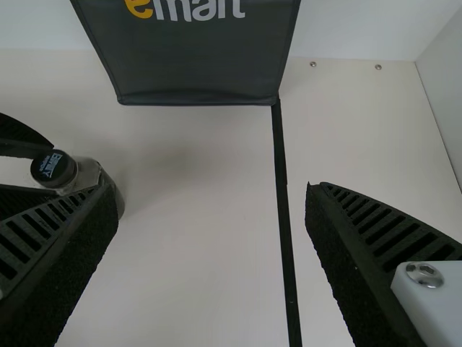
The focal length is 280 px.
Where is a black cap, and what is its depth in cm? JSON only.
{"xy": [53, 169], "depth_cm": 29.1}
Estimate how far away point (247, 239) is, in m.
0.43
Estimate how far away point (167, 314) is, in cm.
38.4
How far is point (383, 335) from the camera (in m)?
0.06
